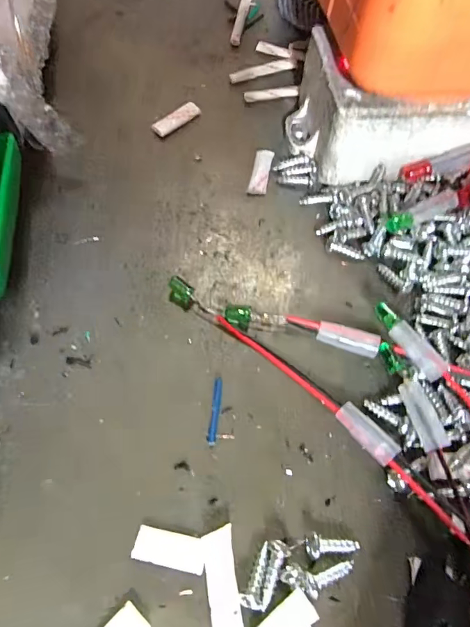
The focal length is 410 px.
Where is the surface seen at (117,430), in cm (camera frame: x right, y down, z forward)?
(-3.3, 3.3, 11.6)

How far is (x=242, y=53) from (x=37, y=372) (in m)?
0.168

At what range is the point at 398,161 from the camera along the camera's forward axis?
14.6 centimetres

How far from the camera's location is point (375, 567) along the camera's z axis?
106mm

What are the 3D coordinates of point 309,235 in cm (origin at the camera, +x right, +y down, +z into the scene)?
(2.7, -2.8, 14.8)

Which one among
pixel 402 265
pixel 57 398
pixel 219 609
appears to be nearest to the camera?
pixel 219 609

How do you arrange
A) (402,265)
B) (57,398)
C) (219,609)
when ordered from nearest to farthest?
(219,609) < (57,398) < (402,265)

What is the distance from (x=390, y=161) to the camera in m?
0.146

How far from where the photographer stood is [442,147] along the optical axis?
0.467ft

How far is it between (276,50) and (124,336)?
151 mm

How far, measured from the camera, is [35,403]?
0.390 feet

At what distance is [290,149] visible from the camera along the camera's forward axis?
161mm

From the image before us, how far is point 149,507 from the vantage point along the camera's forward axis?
4.25 inches

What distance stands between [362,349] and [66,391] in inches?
3.55

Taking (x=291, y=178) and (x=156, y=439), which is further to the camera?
(x=291, y=178)

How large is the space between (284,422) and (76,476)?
0.193ft

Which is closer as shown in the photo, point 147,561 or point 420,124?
point 147,561

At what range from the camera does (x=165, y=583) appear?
4.01 inches

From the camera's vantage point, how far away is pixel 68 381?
122mm

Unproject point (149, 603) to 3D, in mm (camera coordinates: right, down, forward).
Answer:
(-21, 71, 100)

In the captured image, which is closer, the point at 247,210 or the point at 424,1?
the point at 424,1

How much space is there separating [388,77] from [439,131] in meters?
0.030

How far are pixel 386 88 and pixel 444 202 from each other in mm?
44
